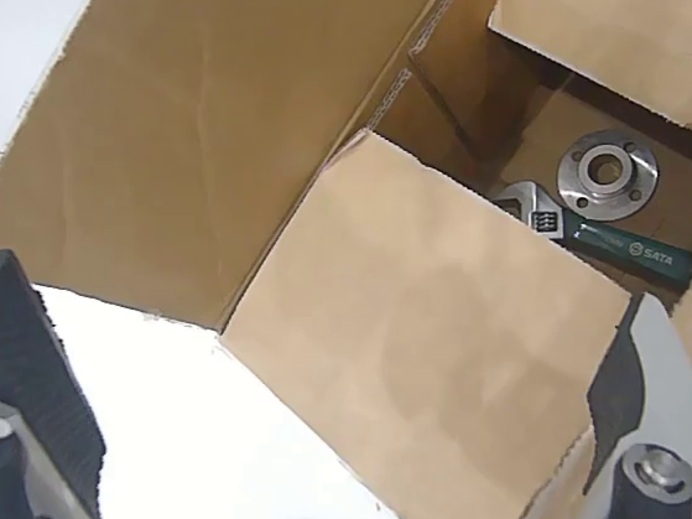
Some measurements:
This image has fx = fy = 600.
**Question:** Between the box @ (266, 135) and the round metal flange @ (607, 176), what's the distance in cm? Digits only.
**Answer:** 21.3

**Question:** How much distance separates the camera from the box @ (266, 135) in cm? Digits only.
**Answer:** 25.5

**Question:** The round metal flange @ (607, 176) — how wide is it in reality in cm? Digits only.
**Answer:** 5.4

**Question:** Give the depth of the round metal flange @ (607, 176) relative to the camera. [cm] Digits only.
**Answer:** 34.8

